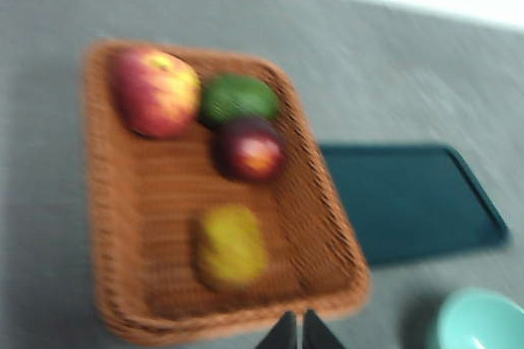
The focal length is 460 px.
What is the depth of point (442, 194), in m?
0.558
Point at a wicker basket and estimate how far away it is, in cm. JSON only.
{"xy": [120, 315], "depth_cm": 28.0}
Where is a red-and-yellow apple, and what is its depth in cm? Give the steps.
Pixel: (158, 90)
Edges: (148, 136), (162, 52)
Apparent size = √((162 − 148)² + (136 − 52)²) = 85 px
Actual size ≈ 7.6 cm
Distance from the camera = focal length × actual size / apparent size = 460 × 7.6 / 85 = 41.1 cm
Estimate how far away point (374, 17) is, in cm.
78.3
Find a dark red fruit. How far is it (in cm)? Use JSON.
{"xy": [251, 148], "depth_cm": 40.4}
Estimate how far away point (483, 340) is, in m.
0.436
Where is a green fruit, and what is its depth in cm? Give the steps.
Pixel: (238, 99)
Edges: (200, 103), (274, 92)
Apparent size = √((274 − 200)² + (103 − 92)²) = 75 px
Actual size ≈ 7.3 cm
Distance from the camera = focal length × actual size / apparent size = 460 × 7.3 / 75 = 44.8 cm
